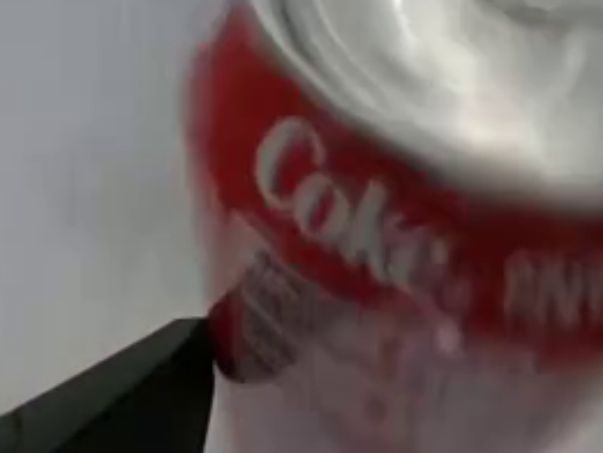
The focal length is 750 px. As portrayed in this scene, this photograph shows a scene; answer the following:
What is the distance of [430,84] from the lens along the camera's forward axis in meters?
0.061

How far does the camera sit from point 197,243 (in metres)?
0.195

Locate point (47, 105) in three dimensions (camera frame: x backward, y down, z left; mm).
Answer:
(-217, -33, 69)

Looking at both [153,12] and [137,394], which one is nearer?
[137,394]

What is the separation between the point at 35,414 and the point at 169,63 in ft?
0.537

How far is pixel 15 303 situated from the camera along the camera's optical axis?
185mm

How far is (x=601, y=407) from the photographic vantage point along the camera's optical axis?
0.573 ft

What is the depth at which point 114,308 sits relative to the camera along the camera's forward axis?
7.28 inches

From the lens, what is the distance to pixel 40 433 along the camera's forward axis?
75 millimetres

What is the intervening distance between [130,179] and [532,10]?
156 mm

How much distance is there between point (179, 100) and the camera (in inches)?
8.69

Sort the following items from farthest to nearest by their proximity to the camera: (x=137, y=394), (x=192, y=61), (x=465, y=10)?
(x=192, y=61) → (x=137, y=394) → (x=465, y=10)

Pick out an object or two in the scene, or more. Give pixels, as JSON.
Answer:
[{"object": "can", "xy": [393, 283]}]

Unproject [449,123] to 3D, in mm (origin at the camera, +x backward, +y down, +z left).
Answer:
(-59, -8, -12)

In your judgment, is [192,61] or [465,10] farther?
[192,61]

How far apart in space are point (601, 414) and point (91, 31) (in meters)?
0.180

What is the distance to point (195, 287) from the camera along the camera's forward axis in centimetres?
18.8
